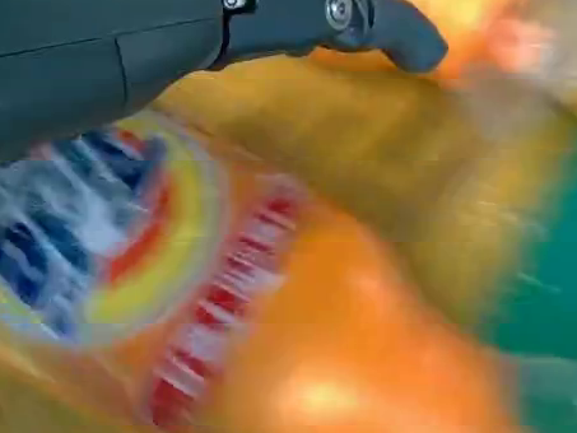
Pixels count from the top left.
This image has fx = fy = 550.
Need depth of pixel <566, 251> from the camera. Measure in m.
0.203 meters.
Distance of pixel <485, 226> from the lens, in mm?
I'd estimate 202 millimeters.
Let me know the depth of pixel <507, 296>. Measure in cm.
19.4 centimeters, roughly.
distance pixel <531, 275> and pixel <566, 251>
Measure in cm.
Around 1.8 centimeters.
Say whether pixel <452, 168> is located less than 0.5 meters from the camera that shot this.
yes
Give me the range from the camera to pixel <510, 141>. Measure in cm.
About 21.6 centimeters.
